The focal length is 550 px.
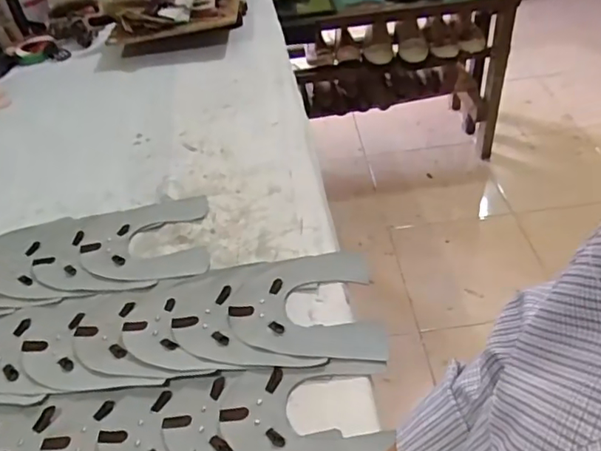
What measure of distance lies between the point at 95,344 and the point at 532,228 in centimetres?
151.4

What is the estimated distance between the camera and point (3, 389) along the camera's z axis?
1.858 feet

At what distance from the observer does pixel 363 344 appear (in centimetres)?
56.2

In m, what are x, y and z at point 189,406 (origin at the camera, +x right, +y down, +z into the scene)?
(-0.107, 0.174, 0.530)

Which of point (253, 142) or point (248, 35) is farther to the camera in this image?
point (248, 35)

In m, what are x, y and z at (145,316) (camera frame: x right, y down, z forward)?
(-0.174, 0.102, 0.616)

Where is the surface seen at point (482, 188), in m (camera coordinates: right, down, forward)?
(0.637, -0.131, 1.928)

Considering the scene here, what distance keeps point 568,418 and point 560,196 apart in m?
1.827

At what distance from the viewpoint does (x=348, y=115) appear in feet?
6.288

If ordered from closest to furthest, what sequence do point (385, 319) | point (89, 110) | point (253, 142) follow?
point (253, 142) < point (89, 110) < point (385, 319)

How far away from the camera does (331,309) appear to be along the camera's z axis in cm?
59.7

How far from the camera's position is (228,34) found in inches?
46.26

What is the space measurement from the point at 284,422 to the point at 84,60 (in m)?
0.926

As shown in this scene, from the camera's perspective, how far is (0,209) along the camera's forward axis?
818 millimetres

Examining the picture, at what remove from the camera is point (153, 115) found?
3.024 feet

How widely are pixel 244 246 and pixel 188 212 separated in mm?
109

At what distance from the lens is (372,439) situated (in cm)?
48.7

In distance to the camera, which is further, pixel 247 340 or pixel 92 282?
pixel 92 282

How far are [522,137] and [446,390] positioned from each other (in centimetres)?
192.4

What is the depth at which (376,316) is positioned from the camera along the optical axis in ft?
4.953

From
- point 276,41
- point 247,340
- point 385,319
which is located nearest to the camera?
point 247,340

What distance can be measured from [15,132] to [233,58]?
1.364 ft
